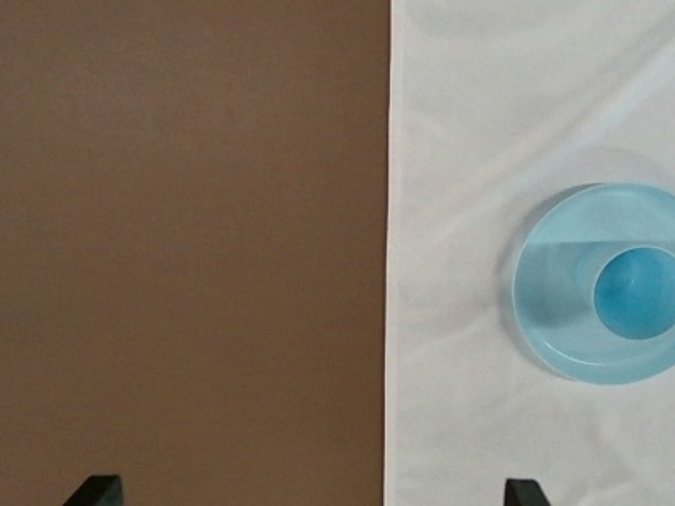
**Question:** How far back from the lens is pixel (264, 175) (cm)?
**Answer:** About 57.8 cm

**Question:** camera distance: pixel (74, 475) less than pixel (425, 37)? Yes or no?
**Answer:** No

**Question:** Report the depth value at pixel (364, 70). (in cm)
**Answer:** About 55.6 cm

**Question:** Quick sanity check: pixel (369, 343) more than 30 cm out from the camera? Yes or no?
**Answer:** Yes

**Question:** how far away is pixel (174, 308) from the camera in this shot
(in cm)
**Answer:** About 60.5 cm

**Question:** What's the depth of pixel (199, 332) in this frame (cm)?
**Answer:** About 60.7 cm

